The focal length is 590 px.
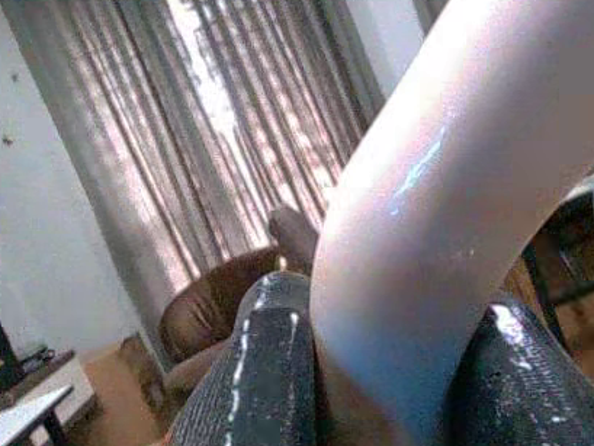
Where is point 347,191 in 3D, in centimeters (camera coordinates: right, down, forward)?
(0.6, -0.4, 7.0)

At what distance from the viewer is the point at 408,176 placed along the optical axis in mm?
64

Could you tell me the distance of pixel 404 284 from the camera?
64 millimetres

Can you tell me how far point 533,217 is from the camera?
0.064 m

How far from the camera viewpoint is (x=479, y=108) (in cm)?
6.1

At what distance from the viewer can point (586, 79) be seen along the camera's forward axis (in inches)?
2.35

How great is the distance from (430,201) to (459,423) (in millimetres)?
27

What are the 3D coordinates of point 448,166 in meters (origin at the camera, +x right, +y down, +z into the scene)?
(0.016, -0.006, 0.062)

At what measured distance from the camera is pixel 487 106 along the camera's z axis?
0.061 meters

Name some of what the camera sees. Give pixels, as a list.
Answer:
- brown armchair (224, 295)

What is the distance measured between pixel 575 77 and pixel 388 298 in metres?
0.030

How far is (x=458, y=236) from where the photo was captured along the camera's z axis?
0.063m

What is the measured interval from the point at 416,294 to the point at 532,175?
18 mm

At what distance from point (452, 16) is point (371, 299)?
33mm

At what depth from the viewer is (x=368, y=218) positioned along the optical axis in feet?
0.217
